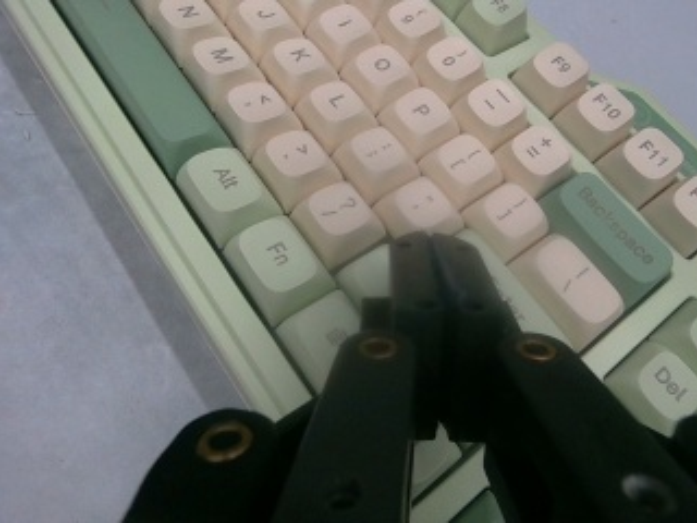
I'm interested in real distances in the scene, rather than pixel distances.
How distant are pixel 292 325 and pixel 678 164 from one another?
0.368ft

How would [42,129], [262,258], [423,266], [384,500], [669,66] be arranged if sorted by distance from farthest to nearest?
[669,66]
[42,129]
[262,258]
[423,266]
[384,500]

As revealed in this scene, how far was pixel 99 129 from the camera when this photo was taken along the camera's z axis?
12.8cm

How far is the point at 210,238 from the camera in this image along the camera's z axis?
0.387 ft

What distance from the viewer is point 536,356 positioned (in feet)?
0.221

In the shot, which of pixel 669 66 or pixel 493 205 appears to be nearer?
pixel 493 205

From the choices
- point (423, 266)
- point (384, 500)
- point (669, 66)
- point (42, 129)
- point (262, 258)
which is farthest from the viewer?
point (669, 66)

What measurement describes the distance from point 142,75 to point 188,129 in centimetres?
2.2

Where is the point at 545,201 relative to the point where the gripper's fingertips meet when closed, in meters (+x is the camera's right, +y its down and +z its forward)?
(0.035, -0.023, 0.012)

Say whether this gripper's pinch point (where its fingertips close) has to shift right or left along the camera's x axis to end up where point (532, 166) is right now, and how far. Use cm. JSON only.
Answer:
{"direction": "right", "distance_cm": 3.1}

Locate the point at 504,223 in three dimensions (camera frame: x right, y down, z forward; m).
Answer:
(0.040, -0.010, 0.117)

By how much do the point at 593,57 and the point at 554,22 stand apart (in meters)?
0.025

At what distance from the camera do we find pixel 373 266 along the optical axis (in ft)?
0.361

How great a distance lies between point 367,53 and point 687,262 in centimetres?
10.7

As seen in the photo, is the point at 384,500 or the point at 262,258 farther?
the point at 262,258

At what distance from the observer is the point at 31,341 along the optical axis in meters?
0.122

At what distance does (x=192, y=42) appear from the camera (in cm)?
13.4

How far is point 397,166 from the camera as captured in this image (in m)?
0.121

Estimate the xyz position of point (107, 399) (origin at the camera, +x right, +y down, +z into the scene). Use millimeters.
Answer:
(-57, 33, 118)

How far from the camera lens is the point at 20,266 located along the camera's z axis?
0.129 meters

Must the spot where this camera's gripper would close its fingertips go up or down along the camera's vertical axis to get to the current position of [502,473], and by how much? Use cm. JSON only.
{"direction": "down", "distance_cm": 2.6}

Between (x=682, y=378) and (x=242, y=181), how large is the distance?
0.372 ft

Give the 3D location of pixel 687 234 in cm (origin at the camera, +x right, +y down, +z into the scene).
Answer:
(9.1, -0.7, 12.0)

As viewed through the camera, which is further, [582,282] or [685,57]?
[685,57]

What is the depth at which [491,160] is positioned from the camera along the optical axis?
0.124m

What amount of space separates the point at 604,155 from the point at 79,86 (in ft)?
0.481

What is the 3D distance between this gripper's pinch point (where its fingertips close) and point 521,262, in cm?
2.6
